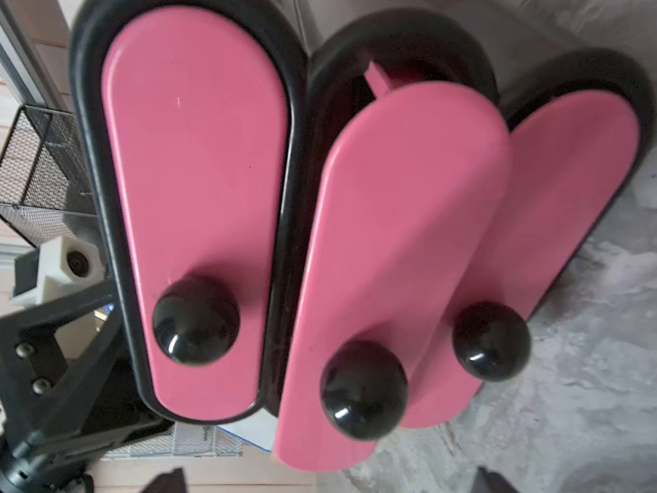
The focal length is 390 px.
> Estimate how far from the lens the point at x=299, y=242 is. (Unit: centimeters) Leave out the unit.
12.6
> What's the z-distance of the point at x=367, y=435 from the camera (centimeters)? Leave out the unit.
12.3
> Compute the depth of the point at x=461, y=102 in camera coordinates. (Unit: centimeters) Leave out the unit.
9.5
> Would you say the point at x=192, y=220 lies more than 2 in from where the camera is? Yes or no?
yes
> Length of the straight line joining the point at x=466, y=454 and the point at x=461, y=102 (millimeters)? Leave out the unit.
209
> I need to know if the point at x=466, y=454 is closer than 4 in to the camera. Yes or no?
no
